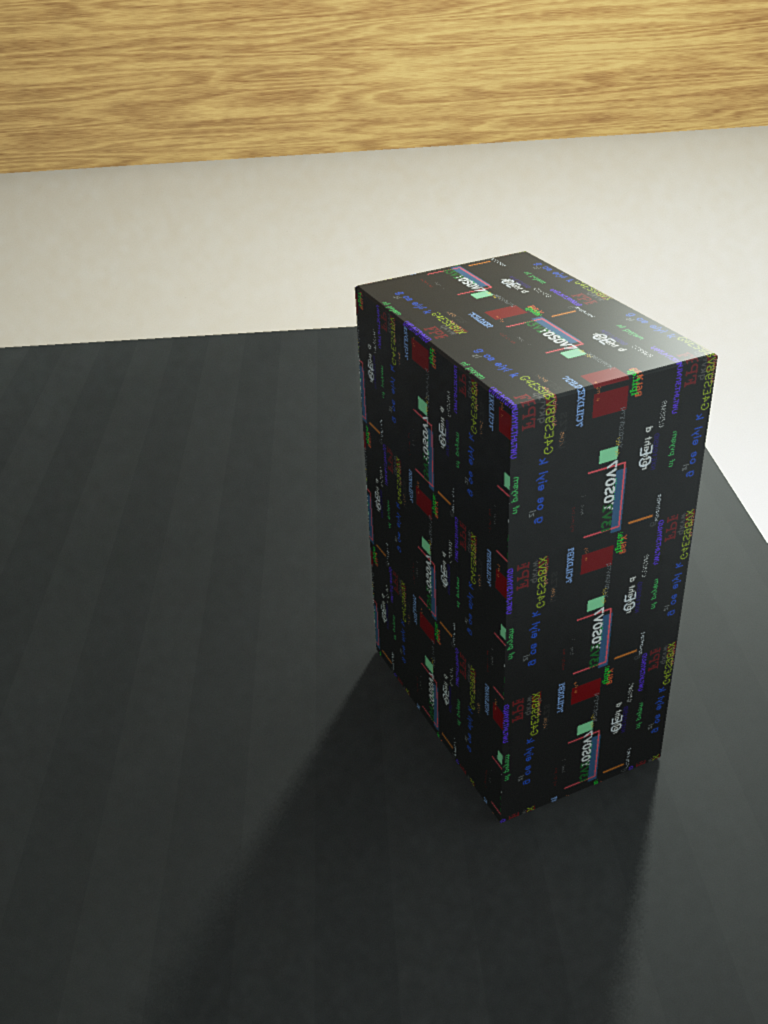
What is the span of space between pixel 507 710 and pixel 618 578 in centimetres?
5.4

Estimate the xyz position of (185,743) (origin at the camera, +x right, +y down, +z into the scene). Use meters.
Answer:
(-0.076, 0.088, 0.395)

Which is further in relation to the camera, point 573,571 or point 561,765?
point 561,765

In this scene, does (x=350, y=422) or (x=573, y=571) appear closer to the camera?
(x=573, y=571)

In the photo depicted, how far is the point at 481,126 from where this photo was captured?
356.8 cm

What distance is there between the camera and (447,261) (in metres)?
2.609

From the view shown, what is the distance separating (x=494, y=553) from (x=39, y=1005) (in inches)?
7.47

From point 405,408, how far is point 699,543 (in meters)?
0.216

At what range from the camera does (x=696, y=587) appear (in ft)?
1.517

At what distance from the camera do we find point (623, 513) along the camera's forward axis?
306 mm

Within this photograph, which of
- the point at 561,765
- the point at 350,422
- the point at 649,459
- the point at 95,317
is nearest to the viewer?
the point at 649,459

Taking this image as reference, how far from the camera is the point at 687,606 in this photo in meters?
0.451

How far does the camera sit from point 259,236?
9.321 feet

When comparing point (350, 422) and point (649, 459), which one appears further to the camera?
point (350, 422)

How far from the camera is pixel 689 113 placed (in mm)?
3598

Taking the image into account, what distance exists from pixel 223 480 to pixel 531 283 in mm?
261

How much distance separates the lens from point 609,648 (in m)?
0.334

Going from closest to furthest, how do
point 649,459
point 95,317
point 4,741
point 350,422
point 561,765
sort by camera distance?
point 649,459 → point 561,765 → point 4,741 → point 350,422 → point 95,317

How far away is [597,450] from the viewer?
0.290 meters

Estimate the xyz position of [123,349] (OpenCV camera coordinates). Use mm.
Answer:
(-179, -112, 712)

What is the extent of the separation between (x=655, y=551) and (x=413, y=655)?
111mm

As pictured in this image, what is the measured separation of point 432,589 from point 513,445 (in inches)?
3.69

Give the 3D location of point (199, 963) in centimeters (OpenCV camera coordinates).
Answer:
(-5.6, 13.8, 31.6)
